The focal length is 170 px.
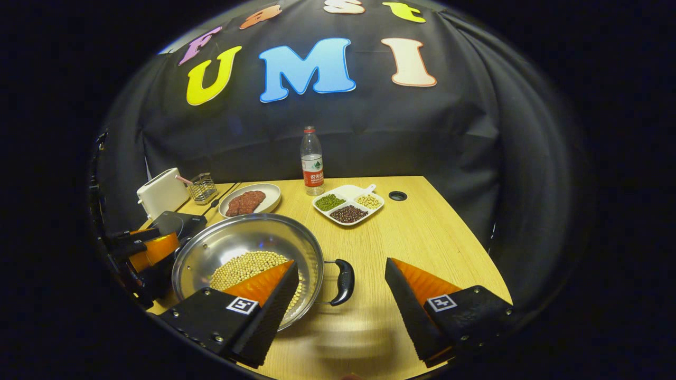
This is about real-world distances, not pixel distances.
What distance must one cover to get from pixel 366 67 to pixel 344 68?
0.249 ft

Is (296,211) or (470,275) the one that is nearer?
(470,275)

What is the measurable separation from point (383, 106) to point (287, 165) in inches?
16.22

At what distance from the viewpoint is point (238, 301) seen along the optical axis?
6.5 centimetres

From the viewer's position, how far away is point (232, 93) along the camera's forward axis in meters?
0.439

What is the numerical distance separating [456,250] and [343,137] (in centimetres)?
49.0

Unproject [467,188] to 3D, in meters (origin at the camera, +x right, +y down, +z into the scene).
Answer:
(0.505, -0.027, 0.523)

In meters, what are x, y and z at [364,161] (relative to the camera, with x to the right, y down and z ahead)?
(0.087, -0.129, 0.570)

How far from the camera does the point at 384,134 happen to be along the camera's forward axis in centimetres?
51.6

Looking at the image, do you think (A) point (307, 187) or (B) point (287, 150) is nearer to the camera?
(A) point (307, 187)

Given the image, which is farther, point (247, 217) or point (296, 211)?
point (296, 211)

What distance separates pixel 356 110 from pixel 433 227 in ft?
1.472

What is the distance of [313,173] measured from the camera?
1.541 ft

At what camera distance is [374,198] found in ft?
1.449

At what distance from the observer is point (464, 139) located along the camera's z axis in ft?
1.492

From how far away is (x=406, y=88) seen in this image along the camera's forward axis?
42.0cm

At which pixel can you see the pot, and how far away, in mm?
(238, 245), 277 mm

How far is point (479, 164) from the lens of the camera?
0.460 metres
